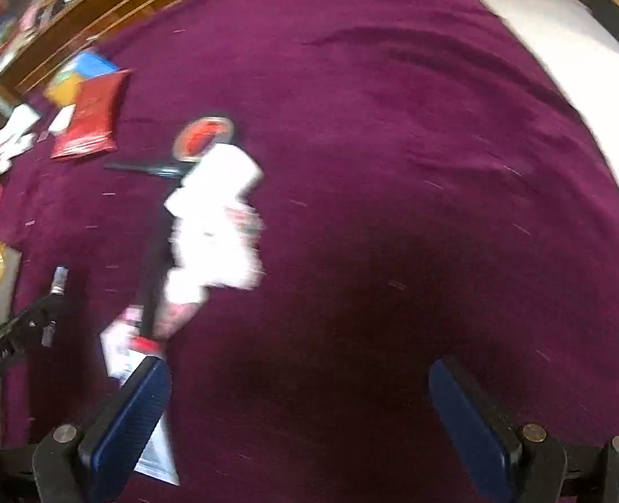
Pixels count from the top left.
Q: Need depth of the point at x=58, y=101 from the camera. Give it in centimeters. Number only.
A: 42
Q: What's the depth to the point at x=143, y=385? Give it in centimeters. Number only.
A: 9
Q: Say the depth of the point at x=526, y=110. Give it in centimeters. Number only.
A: 20
